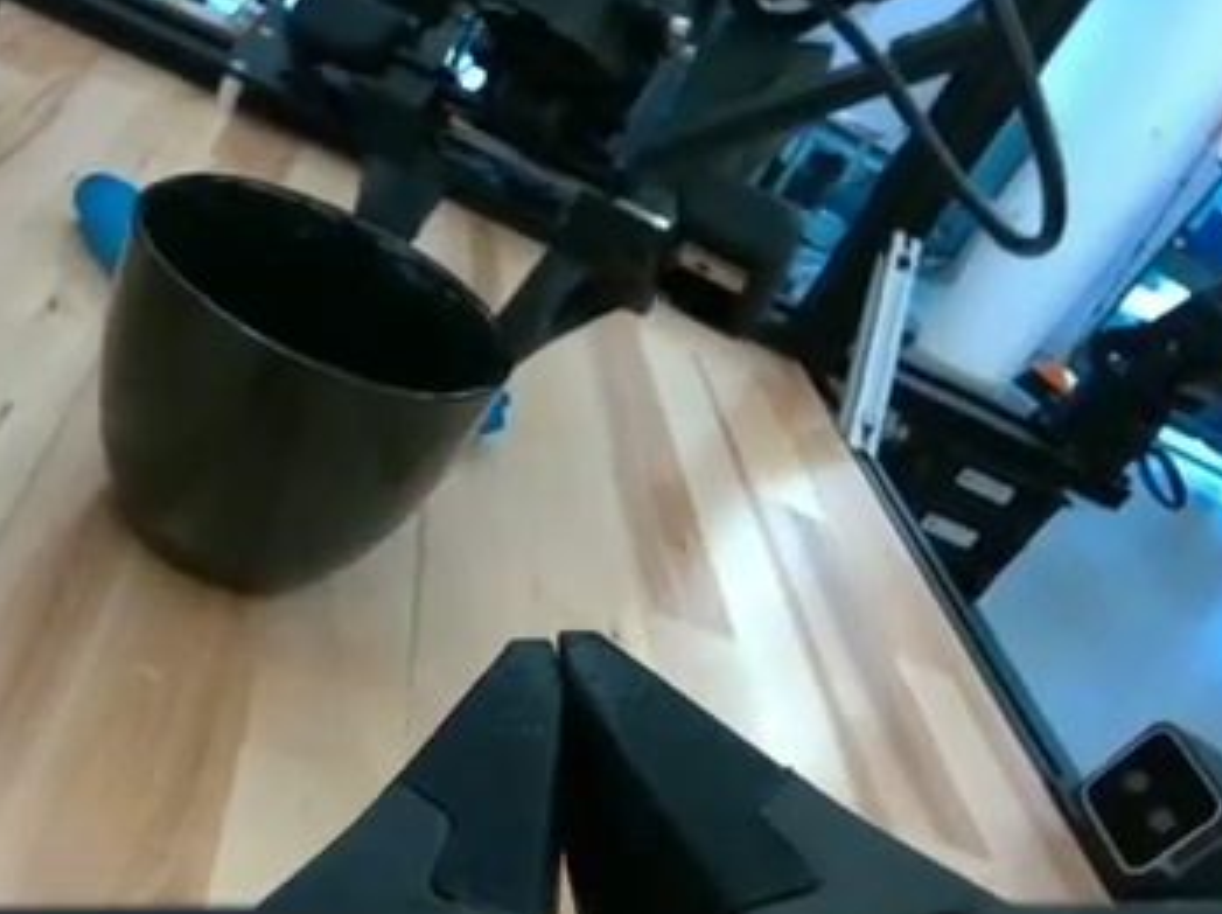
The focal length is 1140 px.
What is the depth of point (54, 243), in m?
0.451
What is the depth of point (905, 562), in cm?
58.4
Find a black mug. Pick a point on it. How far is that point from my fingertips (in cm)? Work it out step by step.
Where the fingertips would meet: at (551, 686), depth ≈ 11.0 cm
Black mug: at (299, 313), depth ≈ 36.3 cm
Ahead = object depth - fingertip depth = 36.3 - 11.0 = 25.3 cm
Right of the fingertips ≈ -5.7 cm
Down from the fingertips ≈ -7.5 cm
Total distance = √(ahead² + right² + down²) = √(25.3² + (-5.7)² + (-7.5)²) = 27.0 cm
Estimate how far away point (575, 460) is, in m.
0.504
